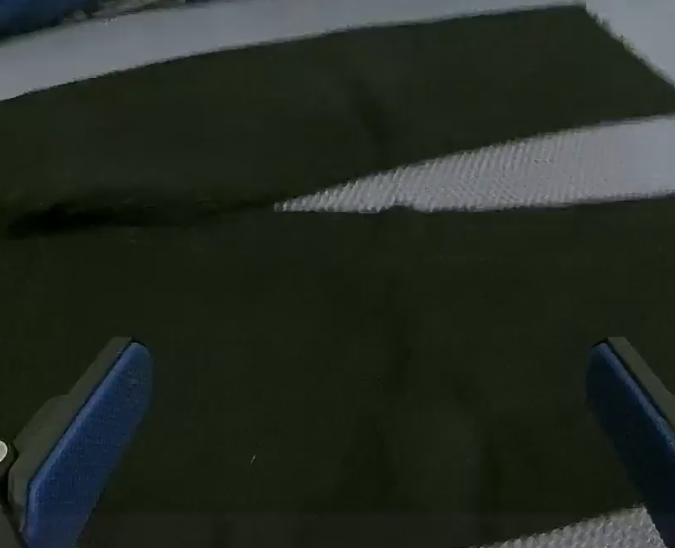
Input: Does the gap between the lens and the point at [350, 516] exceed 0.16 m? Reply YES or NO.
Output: YES
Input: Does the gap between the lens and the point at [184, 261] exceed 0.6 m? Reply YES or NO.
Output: NO
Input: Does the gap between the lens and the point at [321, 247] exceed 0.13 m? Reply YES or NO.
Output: YES
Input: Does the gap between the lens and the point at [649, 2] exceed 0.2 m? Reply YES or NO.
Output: YES
